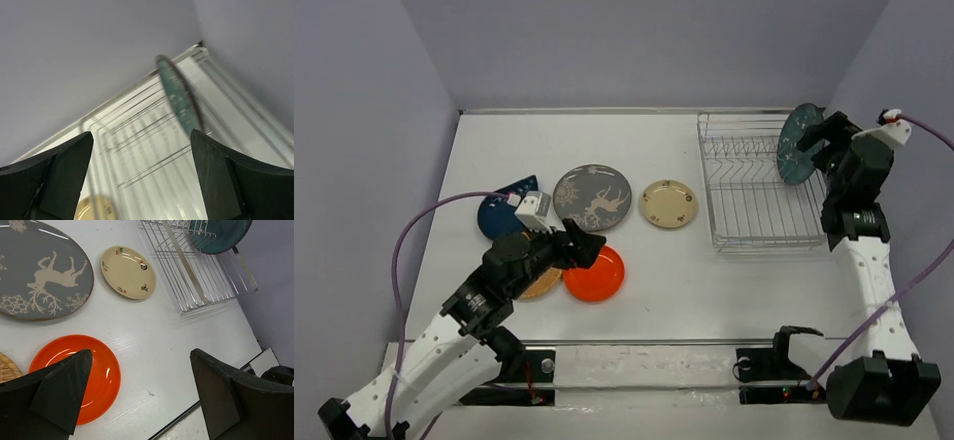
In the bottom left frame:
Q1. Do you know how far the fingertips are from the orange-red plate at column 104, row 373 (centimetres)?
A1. 21.4

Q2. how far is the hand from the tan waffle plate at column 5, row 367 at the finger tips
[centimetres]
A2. 22.9

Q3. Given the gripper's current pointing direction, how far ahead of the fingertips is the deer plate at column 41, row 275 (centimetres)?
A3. 21.3

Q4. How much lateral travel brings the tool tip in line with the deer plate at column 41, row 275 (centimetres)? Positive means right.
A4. -19.3

